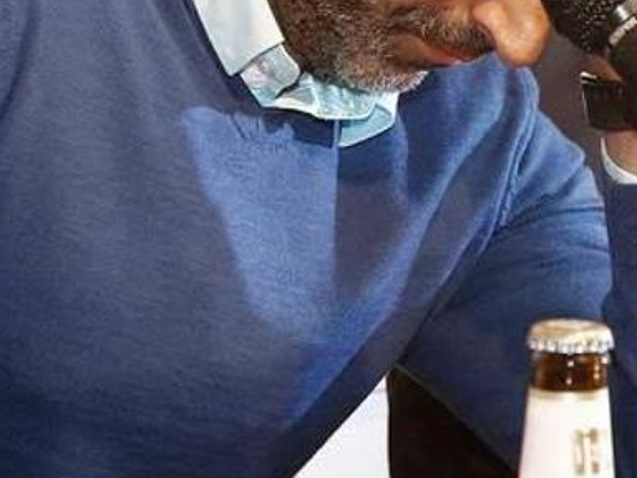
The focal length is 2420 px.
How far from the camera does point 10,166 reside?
139cm

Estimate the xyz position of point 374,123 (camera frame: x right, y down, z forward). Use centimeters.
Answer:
(4, -7, 156)

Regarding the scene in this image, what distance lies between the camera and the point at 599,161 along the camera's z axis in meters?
1.66

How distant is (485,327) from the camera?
1654 millimetres

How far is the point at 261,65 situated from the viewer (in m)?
1.49

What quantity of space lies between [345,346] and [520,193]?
196 mm

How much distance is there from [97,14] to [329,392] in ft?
0.97

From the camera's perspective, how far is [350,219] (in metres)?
1.54

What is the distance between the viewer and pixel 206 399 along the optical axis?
147 centimetres

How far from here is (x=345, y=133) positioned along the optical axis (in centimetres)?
155

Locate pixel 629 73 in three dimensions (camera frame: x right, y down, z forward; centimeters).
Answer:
(14, -8, 110)

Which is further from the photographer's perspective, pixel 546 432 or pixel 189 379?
pixel 189 379

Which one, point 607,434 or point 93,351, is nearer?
point 607,434

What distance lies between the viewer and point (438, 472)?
76.5 inches

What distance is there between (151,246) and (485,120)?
0.30 meters

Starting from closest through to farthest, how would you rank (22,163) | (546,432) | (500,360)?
(546,432) < (22,163) < (500,360)

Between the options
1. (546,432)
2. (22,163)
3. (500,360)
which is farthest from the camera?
(500,360)

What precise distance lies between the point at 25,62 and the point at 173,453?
265 mm

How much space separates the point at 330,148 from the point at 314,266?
80 mm

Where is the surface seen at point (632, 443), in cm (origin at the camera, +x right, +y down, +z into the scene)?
(20, 13, 157)

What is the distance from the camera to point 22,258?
4.60 ft

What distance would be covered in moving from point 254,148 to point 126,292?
5.1 inches

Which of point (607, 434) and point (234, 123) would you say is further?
point (234, 123)
